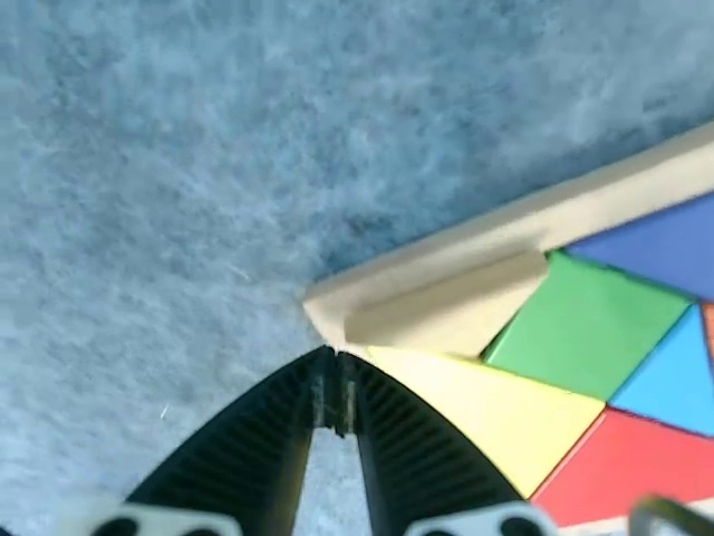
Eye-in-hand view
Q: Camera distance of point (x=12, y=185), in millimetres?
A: Roughly 122 mm
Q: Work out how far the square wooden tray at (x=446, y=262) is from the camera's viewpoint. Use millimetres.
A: Roughly 116 mm
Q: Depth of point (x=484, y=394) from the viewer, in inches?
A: Roughly 5.3 in
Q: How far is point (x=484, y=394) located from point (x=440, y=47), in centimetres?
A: Roughly 8.7 cm
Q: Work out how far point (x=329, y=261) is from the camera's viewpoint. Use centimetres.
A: Roughly 12.7 cm
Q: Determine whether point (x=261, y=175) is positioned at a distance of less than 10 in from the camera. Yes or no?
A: Yes
